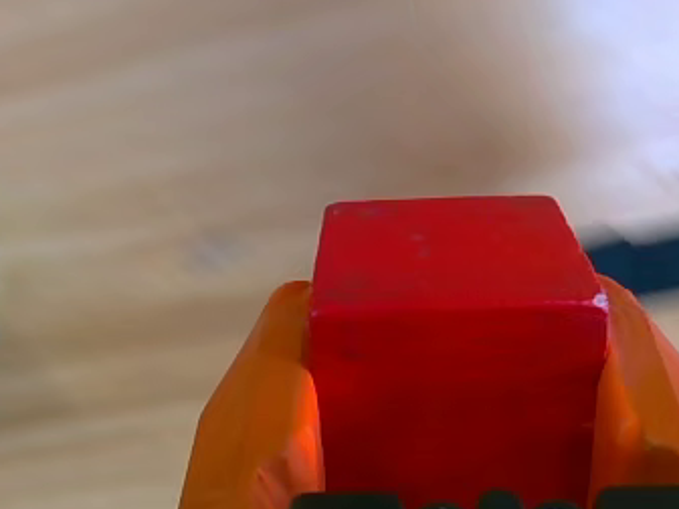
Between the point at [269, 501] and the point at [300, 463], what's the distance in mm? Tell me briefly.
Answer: Straight line: 7 millimetres.
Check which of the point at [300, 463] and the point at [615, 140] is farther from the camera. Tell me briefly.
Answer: The farther one is the point at [615, 140].
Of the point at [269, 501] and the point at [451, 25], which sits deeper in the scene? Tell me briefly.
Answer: That's the point at [451, 25].
